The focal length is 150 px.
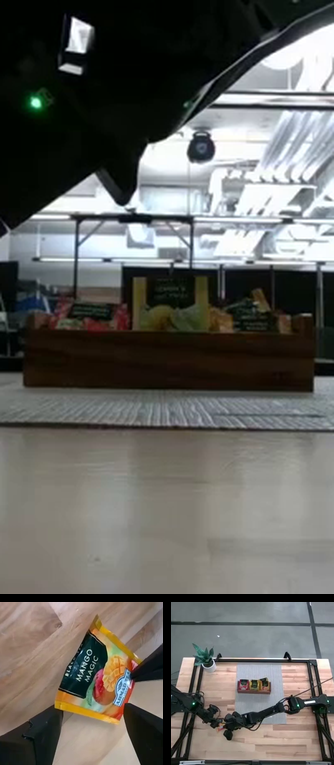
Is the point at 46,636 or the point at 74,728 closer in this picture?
the point at 46,636

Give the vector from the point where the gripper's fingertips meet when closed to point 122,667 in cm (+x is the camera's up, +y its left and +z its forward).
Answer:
(3.3, -2.2, 0.8)

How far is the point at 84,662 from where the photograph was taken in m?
0.097

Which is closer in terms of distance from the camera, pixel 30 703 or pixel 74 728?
pixel 30 703

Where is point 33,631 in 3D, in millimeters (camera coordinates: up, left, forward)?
(27, 25, 76)

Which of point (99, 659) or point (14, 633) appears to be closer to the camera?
point (14, 633)

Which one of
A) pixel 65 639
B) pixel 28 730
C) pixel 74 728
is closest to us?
pixel 28 730

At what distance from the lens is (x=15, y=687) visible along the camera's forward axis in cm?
8.0

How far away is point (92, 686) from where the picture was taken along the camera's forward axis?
107mm

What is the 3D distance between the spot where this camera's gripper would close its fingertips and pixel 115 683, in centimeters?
2.7

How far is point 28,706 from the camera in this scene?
8.7 cm

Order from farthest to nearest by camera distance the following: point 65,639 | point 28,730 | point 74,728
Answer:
point 74,728
point 65,639
point 28,730

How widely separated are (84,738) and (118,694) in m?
0.045

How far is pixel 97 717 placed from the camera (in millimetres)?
116

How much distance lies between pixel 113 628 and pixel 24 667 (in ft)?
0.208

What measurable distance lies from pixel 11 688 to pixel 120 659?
79mm

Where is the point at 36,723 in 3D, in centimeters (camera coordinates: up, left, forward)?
(-1.9, 2.2, 7.1)

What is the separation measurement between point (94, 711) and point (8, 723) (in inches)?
2.32

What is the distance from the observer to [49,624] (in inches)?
3.08

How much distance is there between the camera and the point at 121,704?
0.128m

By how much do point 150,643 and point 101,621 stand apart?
5.3 centimetres

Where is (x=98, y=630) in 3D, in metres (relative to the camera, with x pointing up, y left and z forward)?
(0.034, -0.011, 0.095)

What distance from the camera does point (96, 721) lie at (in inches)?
4.77

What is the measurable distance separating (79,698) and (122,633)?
0.182 feet

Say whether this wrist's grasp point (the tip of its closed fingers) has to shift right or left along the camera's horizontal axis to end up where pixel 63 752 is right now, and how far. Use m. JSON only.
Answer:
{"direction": "left", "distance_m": 0.024}

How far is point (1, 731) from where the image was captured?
84 millimetres

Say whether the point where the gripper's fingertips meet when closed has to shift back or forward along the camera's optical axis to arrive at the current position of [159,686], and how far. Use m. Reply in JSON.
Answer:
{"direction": "forward", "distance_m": 0.038}
